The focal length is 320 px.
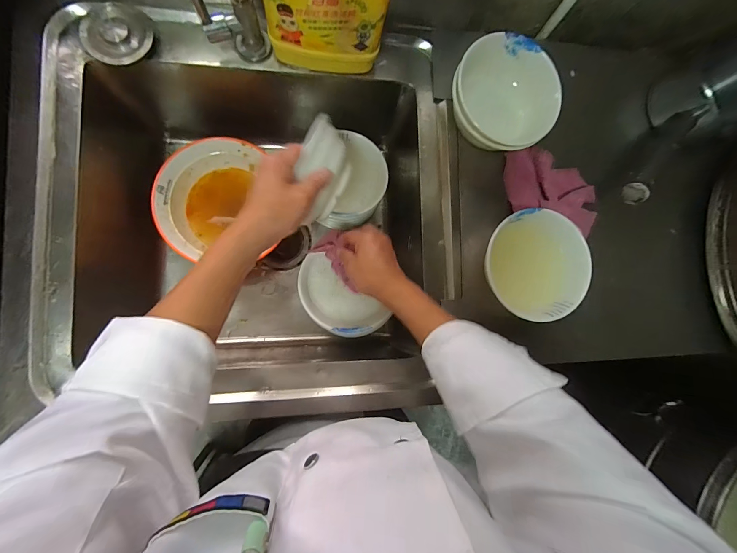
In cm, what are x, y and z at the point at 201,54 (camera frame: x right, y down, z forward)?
(-23.7, -31.6, 45.5)

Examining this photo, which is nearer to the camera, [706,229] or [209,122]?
[706,229]

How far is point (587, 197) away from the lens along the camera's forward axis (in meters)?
0.47

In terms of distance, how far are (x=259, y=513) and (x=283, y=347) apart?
0.40 meters

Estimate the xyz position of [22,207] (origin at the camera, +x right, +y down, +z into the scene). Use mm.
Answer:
(-419, -83, 387)

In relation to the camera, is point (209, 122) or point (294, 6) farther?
point (209, 122)

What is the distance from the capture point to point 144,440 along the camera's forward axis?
23.7cm

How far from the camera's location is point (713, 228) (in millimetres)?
505

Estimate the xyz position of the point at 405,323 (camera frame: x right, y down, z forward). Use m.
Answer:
(0.041, 0.052, 0.355)

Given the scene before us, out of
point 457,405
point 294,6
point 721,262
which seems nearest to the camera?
point 457,405

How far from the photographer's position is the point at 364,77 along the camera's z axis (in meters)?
0.48

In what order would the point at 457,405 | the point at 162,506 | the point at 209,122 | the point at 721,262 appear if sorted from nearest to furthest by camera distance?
the point at 162,506
the point at 457,405
the point at 721,262
the point at 209,122

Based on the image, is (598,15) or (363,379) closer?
(363,379)

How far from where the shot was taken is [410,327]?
1.156ft

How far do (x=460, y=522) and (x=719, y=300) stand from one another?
1.937 ft

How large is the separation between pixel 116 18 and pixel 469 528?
652mm

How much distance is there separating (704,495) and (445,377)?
0.61 meters

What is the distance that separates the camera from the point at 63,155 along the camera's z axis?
403 millimetres

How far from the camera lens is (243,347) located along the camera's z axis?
60.3 cm

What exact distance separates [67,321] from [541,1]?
0.79m

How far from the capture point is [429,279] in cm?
46.4

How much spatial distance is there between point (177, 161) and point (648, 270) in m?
0.80

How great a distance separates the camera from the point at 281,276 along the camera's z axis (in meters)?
0.64
